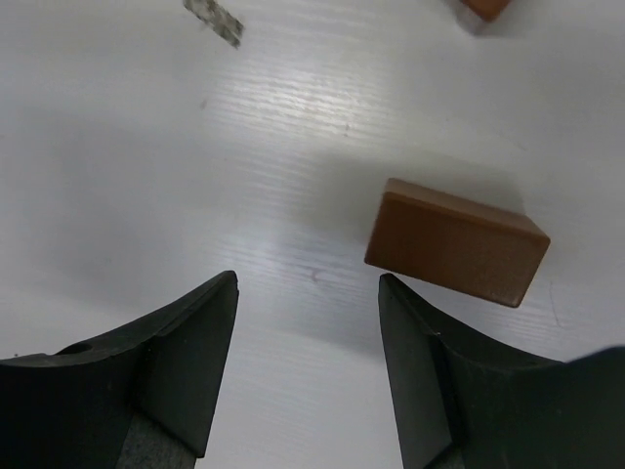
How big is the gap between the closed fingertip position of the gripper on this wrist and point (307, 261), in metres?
0.04

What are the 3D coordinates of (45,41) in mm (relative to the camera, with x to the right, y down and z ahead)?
(-129, -89, 178)

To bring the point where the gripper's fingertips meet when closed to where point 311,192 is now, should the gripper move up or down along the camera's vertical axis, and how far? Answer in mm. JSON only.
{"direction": "up", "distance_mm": 37}

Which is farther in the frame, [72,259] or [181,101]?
[72,259]

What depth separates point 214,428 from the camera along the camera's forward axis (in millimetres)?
233

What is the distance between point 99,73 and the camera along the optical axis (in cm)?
17.7

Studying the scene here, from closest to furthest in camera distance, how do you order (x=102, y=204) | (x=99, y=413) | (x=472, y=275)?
(x=99, y=413) → (x=472, y=275) → (x=102, y=204)

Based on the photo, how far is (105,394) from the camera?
6.1cm

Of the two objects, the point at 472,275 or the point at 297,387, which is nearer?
the point at 472,275

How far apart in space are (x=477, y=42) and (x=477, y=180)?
0.171 ft

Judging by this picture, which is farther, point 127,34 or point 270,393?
point 270,393

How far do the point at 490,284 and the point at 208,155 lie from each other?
0.13m

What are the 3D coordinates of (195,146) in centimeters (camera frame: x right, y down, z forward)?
(-5.8, -4.0, 17.8)

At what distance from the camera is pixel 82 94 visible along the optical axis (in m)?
0.18

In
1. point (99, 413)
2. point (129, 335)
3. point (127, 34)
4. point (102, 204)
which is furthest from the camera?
point (102, 204)

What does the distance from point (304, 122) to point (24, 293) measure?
20.5 cm

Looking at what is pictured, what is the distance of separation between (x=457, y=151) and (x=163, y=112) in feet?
0.43

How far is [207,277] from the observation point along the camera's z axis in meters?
0.20

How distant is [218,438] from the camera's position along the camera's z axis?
235mm

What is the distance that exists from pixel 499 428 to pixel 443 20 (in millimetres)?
139

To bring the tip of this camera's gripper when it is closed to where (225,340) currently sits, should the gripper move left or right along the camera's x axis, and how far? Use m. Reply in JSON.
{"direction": "left", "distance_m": 0.027}

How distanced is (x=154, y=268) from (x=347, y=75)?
0.456 feet

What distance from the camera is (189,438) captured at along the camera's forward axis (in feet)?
0.32

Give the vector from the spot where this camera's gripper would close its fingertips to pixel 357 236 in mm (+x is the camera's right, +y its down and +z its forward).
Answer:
(23, -17, 26)

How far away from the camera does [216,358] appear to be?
0.12m

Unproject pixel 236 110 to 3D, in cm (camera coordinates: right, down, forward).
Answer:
(-3.7, -5.3, 16.9)

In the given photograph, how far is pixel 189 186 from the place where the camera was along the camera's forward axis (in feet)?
0.61
